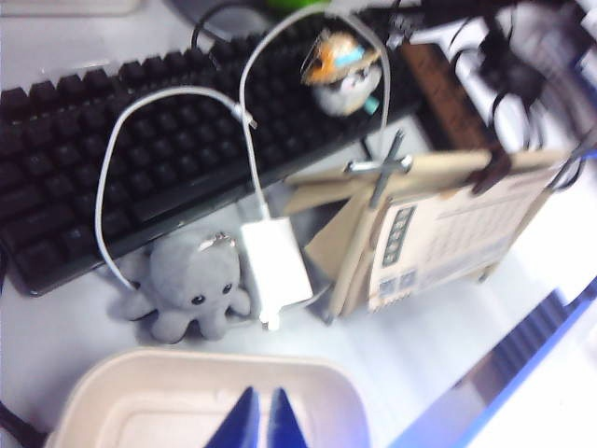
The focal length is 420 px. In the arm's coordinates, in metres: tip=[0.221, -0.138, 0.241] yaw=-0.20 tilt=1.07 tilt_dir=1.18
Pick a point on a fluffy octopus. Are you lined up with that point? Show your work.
Fluffy octopus: at (190, 294)
Going straight down, the gripper lands at: (176, 445)
Error right in the image ≈ -0.011 m, ignoring height (the point only appears right of the landing spot because of the viewpoint)
Error up in the image ≈ 0.081 m
Image right, in the arm's axes = (cos(yaw), sin(yaw)) = (cos(-0.20), sin(-0.20)) = (0.980, -0.199)
Image up, in the arm's axes = (-sin(yaw), cos(yaw)) = (0.199, 0.980)
Move = error right × image right + error up × image up = -0.011 × (0.980, -0.199) + 0.081 × (0.199, 0.980) = (0.005, 0.082) m
New position = tip + move = (0.221, -0.138) + (0.005, 0.082) = (0.226, -0.056) m
Length of the move = √(0.005² + 0.082²) = 0.082 m
Lined up (within 0.02 m)? 0.082 ≥ 0.02, so no
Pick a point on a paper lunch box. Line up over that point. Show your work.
Paper lunch box: at (141, 397)
Going straight down, the gripper lands at: (176, 445)
Error right in the image ≈ -0.028 m
Error up in the image ≈ 0.027 m
Image right, in the arm's axes = (cos(yaw), sin(yaw)) = (cos(-0.20), sin(-0.20)) = (0.980, -0.199)
Image up, in the arm's axes = (-sin(yaw), cos(yaw)) = (0.199, 0.980)
Move = error right × image right + error up × image up = -0.028 × (0.980, -0.199) + 0.027 × (0.199, 0.980) = (-0.022, 0.032) m
New position = tip + move = (0.221, -0.138) + (-0.022, 0.032) = (0.199, -0.106) m
Length of the move = √((-0.022)² + 0.032²) = 0.039 m
Lined up before moving (within 0.02 m)? 0.039 ≥ 0.02, so no
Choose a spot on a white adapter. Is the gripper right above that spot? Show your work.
White adapter: at (276, 265)
Going straight down, the gripper lands at: (176, 445)
Error right in the image ≈ 0.049 m
Error up in the image ≈ 0.121 m
Image right, in the arm's axes = (cos(yaw), sin(yaw)) = (cos(-0.20), sin(-0.20)) = (0.980, -0.199)
Image up, in the arm's axes = (-sin(yaw), cos(yaw)) = (0.199, 0.980)
Move = error right × image right + error up × image up = 0.049 × (0.980, -0.199) + 0.121 × (0.199, 0.980) = (0.072, 0.109) m
New position = tip + move = (0.221, -0.138) + (0.072, 0.109) = (0.293, -0.029) m
Length of the move = √(0.072² + 0.109²) = 0.131 m
Lined up (within 0.02 m)? 0.131 ≥ 0.02, so no
